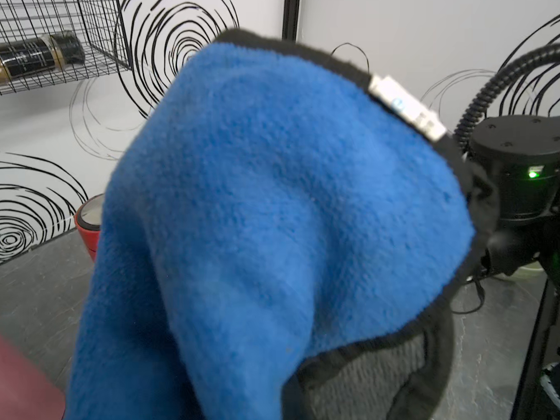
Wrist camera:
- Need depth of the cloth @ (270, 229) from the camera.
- about 63 mm
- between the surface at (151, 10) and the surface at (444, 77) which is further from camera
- the surface at (444, 77)
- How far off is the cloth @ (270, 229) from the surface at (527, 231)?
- about 267 mm
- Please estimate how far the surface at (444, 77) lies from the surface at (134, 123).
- about 668 mm
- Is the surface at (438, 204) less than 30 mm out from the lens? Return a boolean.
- false
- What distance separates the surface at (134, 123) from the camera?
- about 585 mm
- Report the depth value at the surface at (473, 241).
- about 70 mm
